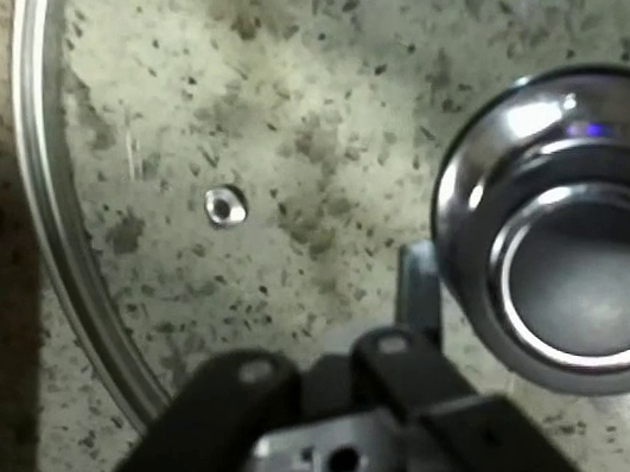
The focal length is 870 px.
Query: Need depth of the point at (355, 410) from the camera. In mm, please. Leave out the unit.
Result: 117
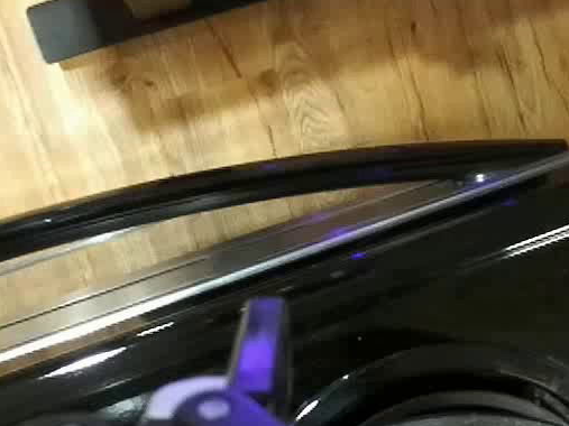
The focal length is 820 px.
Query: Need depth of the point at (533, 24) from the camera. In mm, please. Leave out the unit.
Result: 1321
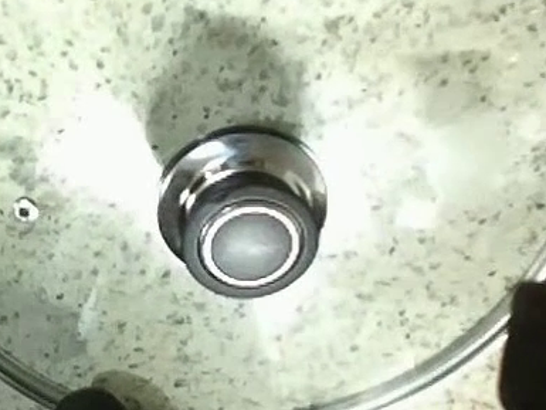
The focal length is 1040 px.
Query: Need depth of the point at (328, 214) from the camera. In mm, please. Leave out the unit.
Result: 416
